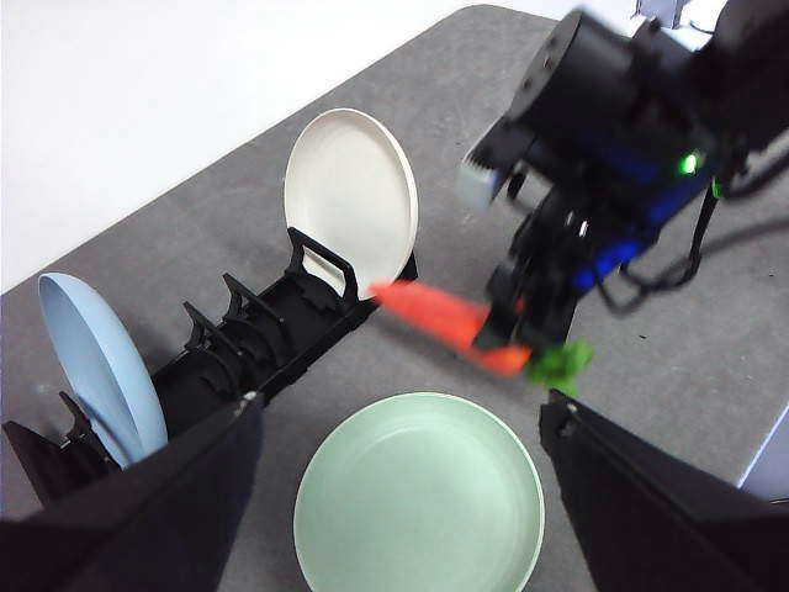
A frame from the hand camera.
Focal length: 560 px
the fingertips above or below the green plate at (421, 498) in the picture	above
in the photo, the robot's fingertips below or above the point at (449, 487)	above
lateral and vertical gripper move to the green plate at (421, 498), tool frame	14 mm to the right, 252 mm down
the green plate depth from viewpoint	472 mm
